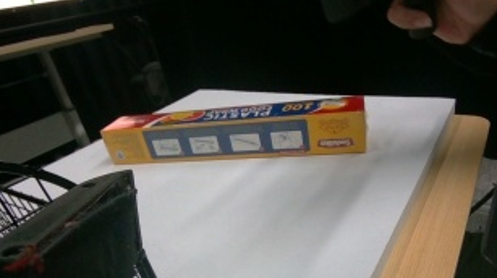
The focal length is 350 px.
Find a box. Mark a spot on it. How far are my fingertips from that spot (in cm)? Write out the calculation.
Where the fingertips would meet: at (308, 196), depth ~ 11.4 cm
Box: at (308, 128), depth ~ 41.2 cm
Ahead = object depth - fingertip depth = 41.2 - 11.4 = 29.8 cm
Right of the fingertips ~ 2.5 cm
Down from the fingertips ~ -6.0 cm
Straight-line distance = sqrt(ahead**2 + right**2 + down**2) = sqrt(29.8**2 + 2.5**2 + (-6.0)**2) = 30.5 cm
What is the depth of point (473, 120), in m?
0.486
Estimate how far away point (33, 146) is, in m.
1.515
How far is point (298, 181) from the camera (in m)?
0.382
